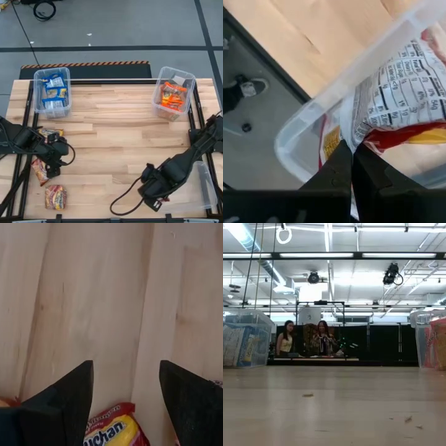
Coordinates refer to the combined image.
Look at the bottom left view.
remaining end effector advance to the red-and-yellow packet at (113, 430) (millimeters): 76
